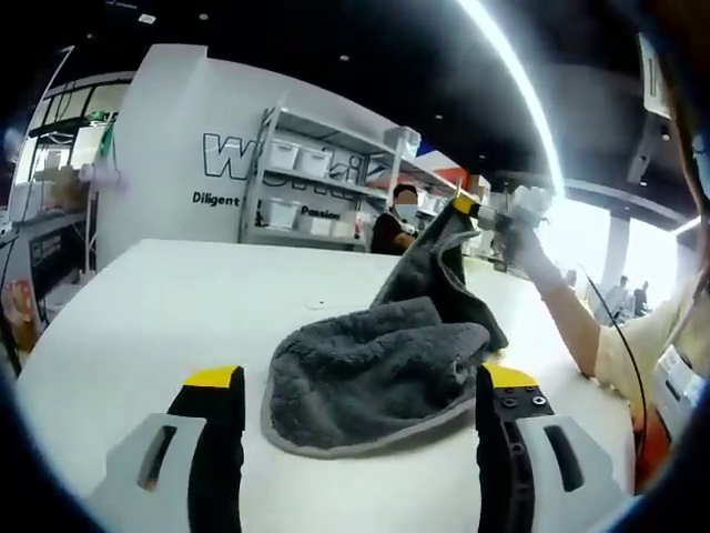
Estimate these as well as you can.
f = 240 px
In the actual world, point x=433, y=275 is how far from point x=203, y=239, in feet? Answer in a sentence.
Between point x=433, y=275 and point x=203, y=239, the distance is 8.2 ft.
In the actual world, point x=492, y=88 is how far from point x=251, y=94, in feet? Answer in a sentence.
Between point x=492, y=88 and point x=251, y=94, the distance is 9.2 ft.
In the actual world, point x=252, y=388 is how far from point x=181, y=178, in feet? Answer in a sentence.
Between point x=252, y=388 and point x=181, y=178, the distance is 8.2 ft.
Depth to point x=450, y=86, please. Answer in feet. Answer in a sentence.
The range from the camera to point x=450, y=86 is 6.8 ft.
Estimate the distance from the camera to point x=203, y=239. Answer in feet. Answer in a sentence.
From where the picture was taken, point x=203, y=239 is about 6.8 ft away.
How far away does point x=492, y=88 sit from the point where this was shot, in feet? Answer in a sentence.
The camera depth at point x=492, y=88 is 6.1 ft.
